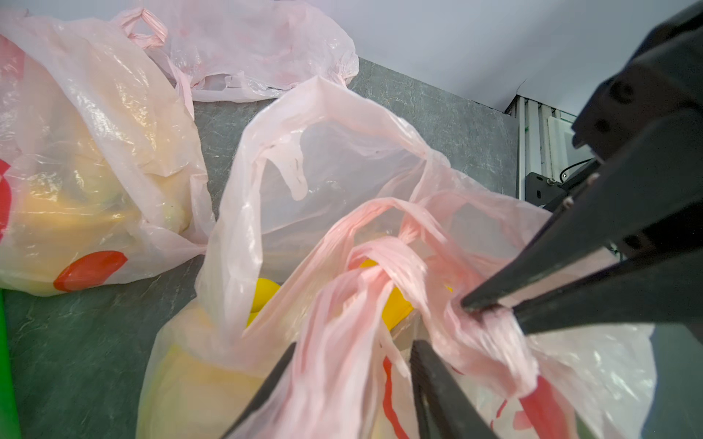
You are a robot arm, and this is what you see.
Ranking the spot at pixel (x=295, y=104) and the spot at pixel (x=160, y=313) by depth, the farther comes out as the spot at pixel (x=160, y=313).
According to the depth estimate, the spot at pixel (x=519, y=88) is 53cm from the camera.
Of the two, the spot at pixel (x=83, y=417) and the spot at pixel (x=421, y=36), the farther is the spot at pixel (x=421, y=36).
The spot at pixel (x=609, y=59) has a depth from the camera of 45cm.
